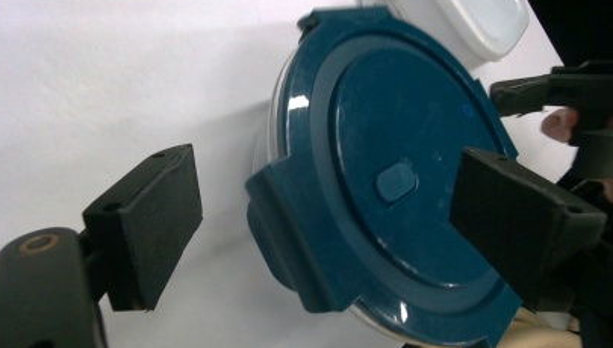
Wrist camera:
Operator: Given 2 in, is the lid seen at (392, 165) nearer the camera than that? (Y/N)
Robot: N
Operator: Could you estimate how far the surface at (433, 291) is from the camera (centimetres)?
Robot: about 12.1 cm
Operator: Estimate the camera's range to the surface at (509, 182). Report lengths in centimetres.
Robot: about 8.1 cm
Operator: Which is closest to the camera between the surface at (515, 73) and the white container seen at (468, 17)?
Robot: the white container seen at (468, 17)
